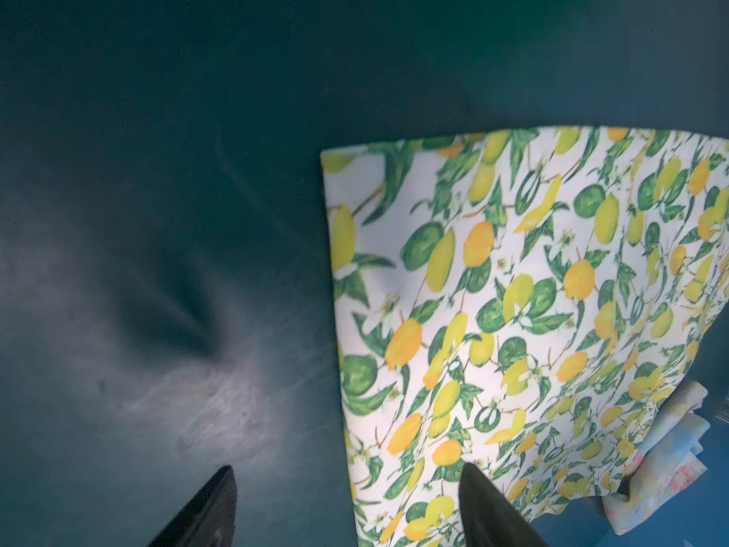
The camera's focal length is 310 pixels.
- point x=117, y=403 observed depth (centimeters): 10
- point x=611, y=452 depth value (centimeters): 36
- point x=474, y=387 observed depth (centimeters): 19
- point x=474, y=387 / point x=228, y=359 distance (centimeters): 14
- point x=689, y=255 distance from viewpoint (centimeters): 26
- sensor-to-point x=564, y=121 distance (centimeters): 15
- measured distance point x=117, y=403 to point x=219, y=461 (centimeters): 5
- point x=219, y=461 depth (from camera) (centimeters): 13
